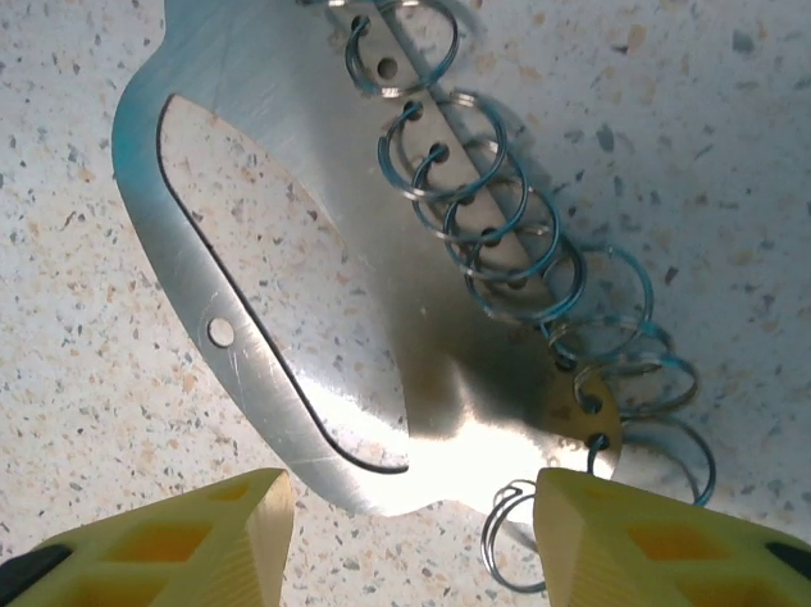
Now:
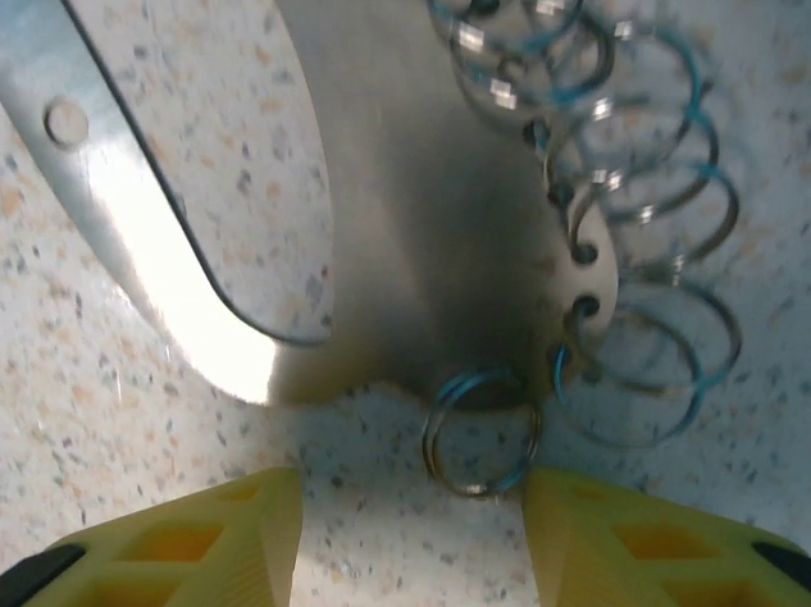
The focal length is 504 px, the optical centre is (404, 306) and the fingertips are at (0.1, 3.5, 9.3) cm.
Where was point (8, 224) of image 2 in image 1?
[188, 397]
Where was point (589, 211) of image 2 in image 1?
[590, 374]
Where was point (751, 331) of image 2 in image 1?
[747, 452]
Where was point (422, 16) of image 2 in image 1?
[445, 254]
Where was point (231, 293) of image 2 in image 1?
[336, 438]
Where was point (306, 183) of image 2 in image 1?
[381, 360]
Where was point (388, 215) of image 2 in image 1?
[441, 380]
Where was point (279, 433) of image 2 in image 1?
[380, 536]
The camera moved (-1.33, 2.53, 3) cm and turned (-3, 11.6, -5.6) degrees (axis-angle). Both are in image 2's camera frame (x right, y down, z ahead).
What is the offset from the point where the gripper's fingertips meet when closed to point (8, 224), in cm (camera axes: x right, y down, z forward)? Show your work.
In image 1: (188, 397)
Lens distortion: small
With the camera's turn undone = (188, 397) rotated by (3, -11.6, 5.6) degrees = (48, 350)
Shift in y = 350 − 224 = 126 px
Pixels from centre = 350 − 306 = 44 px
Depth = (focal length × move down − pixels from centre × move ahead) / shift = (504 × 2.53 − 44 × 3) / 126 = (1275.12 − 132) / 126 = 1143.12 / 126 = 9.1 cm
Right of the camera = (x − centre x) × depth / focal length = (8 − 404) × 9.1 / 504 = -7.1 cm
Down from the camera = (y − centre y) × depth / focal length = (224 − 306) × 9.1 / 504 = -1.5 cm
From the fingertips = (right, down, depth) − fingertips = (-7.1, -1.5, 9.1) − (0.1, 3.5, 9.3) = (-7.2, -5.0, -0.2) cm
Would the fingertips close on that exact spot? no
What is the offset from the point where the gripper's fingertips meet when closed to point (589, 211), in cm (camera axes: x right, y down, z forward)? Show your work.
In image 1: (590, 374)
Lens distortion: small
With the camera's turn undone = (590, 374) rotated by (3, -11.6, 5.6) degrees = (474, 357)
Shift in y = 357 − 211 = 146 px
Pixels from centre = 357 − 306 = 51 px
Depth = (focal length × move down − pixels from centre × move ahead) / shift = (504 × 2.53 − 51 × 3) / 146 = (1275.12 − 153) / 146 = 1122.12 / 146 = 7.7 cm
Right of the camera = (x − centre x) × depth / focal length = (589 − 404) × 7.7 / 504 = 2.8 cm
Down from the camera = (y − centre y) × depth / focal length = (211 − 306) × 7.7 / 504 = -1.5 cm
From the fingertips = (right, down, depth) − fingertips = (2.8, -1.5, 7.7) − (0.1, 3.5, 9.3) = (2.7, -5.0, -1.6) cm
Would the fingertips close on that exact spot? no
